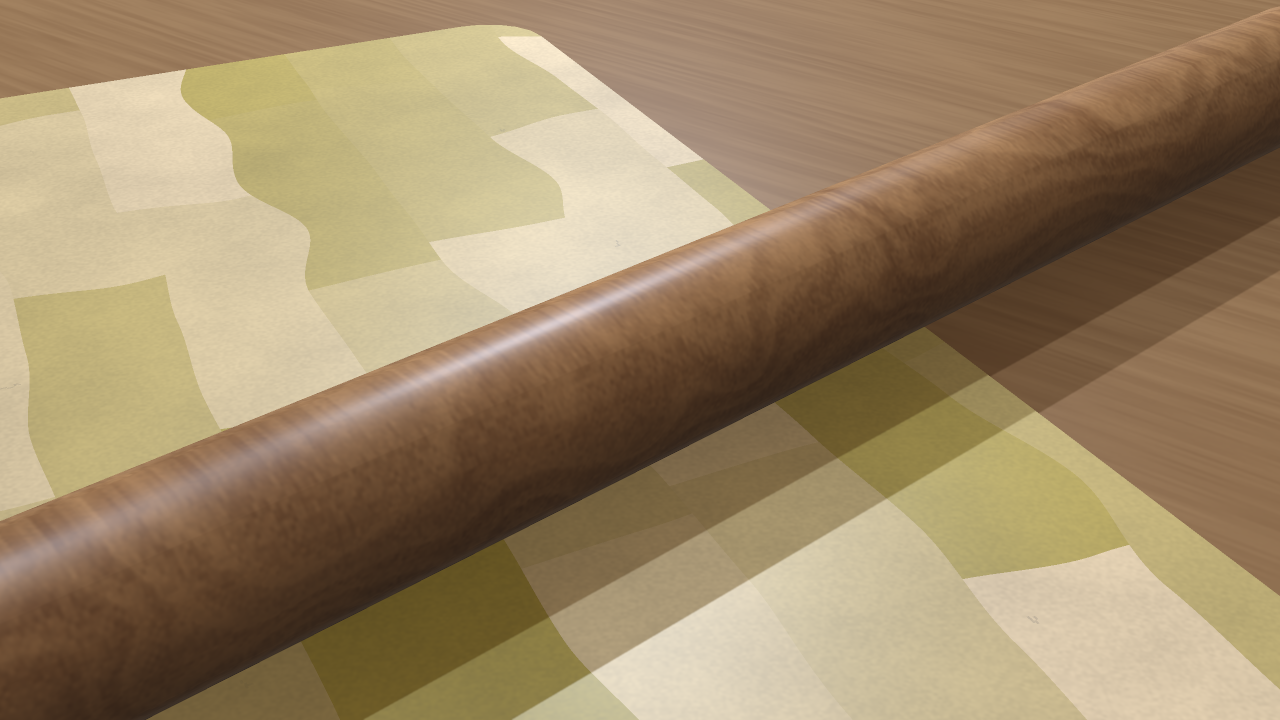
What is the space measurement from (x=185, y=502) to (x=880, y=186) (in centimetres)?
11.2

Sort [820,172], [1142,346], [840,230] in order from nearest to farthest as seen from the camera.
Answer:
[840,230], [1142,346], [820,172]

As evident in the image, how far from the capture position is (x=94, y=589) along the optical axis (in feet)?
0.493

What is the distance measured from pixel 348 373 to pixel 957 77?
16.6 cm

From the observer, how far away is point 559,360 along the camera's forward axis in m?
0.185

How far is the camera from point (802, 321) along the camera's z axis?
8.07 inches

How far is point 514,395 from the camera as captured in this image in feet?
0.588

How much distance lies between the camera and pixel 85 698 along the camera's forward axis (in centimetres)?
14.9

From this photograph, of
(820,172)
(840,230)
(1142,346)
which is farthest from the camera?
(820,172)

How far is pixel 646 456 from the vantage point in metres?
0.194

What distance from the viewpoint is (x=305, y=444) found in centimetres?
16.7

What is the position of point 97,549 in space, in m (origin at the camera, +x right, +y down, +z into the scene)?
(-0.054, 0.019, 0.152)

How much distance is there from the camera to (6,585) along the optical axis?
0.147 metres

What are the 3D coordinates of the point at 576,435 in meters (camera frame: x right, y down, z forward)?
(-0.008, 0.009, 0.183)

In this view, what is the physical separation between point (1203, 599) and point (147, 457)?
0.449ft

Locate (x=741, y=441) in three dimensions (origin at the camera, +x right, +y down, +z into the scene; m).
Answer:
(0.014, 0.011, 0.212)

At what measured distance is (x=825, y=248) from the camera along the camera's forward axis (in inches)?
8.28

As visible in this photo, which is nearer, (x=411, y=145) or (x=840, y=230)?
(x=840, y=230)

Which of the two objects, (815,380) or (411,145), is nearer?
(815,380)

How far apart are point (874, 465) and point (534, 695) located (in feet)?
0.202
